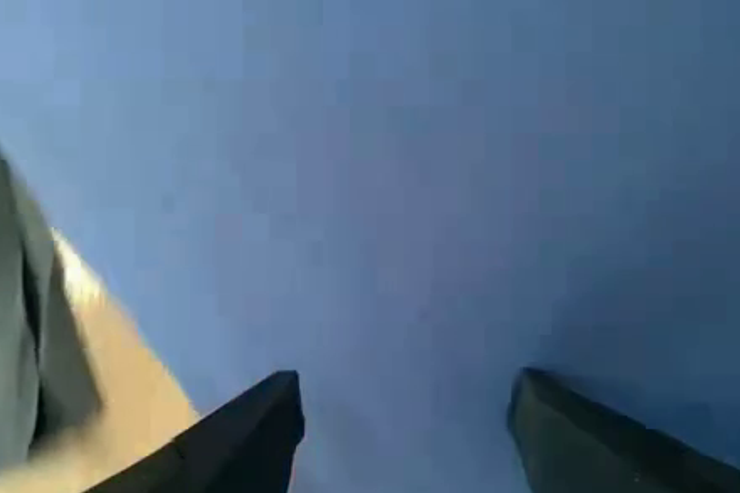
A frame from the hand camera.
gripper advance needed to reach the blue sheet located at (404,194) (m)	0.013
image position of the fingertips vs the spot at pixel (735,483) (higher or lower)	higher
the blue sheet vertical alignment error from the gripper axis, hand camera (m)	0.039 up
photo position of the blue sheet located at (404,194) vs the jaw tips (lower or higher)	higher
